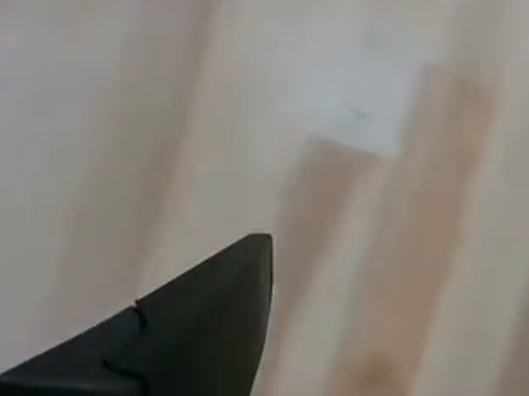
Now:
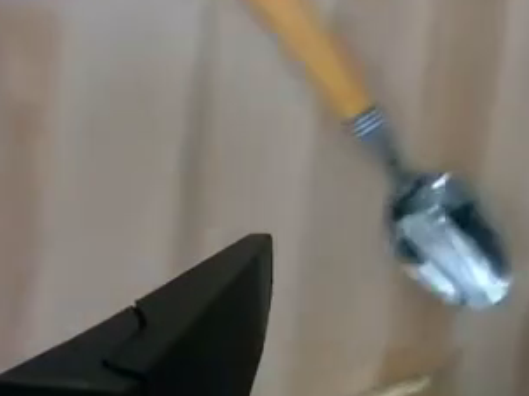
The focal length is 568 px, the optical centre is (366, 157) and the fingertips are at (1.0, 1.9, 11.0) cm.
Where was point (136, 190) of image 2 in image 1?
[521, 215]
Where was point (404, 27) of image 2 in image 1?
out of view
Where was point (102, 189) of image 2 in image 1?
[501, 210]
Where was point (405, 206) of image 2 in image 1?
out of view
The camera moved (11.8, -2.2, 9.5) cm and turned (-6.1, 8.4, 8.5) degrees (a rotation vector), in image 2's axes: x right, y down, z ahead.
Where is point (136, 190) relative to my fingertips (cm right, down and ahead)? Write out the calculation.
In image 1: (521, 215)
Lens distortion: small
Corrected for the turn = (521, 215) rotated by (6.1, -8.4, -8.5) degrees = (436, 137)
Disparity in x = 436 - 136 = 300 px
Pixels from centre = 436 - 366 = 70 px
Depth = (focal length * move right - pixels from centre * move ahead) / disparity = (568 * 11.8 - 70 * 9.5) / 300 = (6702.4 - 665) / 300 = 6037.4 / 300 = 20.1 cm
Right of the camera = (x - centre x) * depth / focal length = (136 - 366) * 20.1 / 568 = -8.1 cm
Down from the camera = (y - centre y) * depth / focal length = (190 - 157) * 20.1 / 568 = 1.2 cm
From the fingertips = (right, down, depth) - fingertips = (-8.1, 1.2, 20.1) - (1.0, 1.9, 11.0) = (-9.1, -0.7, 9.1) cm
Between the fingers? no
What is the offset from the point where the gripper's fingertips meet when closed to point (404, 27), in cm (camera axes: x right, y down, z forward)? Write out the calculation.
In image 1: out of view, so can't triangulate
Depth ~ 22.8 cm
Right of the camera = (x - centre x) * depth / focal length = (404 - 366) * 22.8 / 568 = 1.5 cm
Down from the camera = (y - centre y) * depth / focal length = (27 - 157) * 22.8 / 568 = -5.2 cm
From the fingertips = (right, down, depth) - fingertips = (1.5, -5.2, 22.8) - (1.0, 1.9, 11.0) = (0.5, -7.1, 11.8) cm
Between the fingers? no
